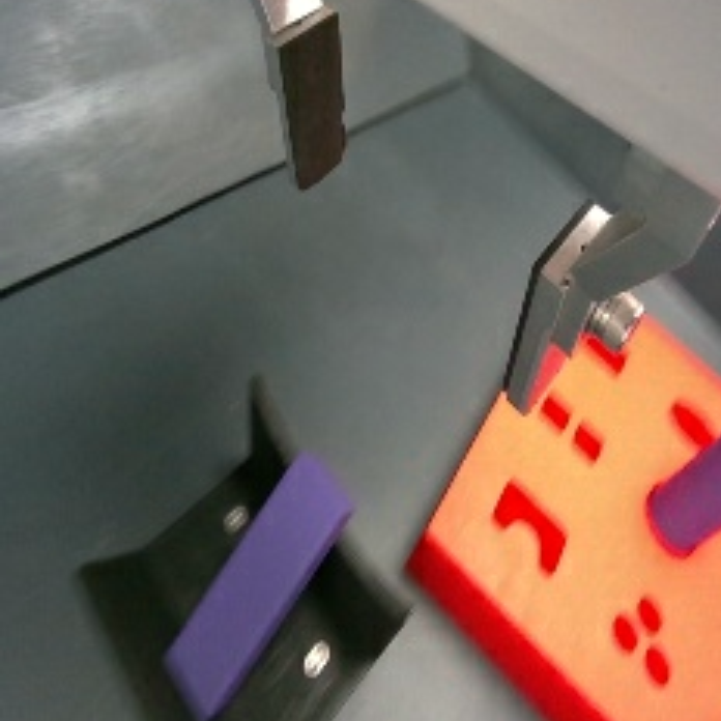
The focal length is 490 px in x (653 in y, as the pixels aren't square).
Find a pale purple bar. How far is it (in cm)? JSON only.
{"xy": [306, 514], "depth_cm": 22.9}
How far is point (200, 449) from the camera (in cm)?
30.8
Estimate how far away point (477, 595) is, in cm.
26.5
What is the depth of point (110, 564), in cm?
24.4
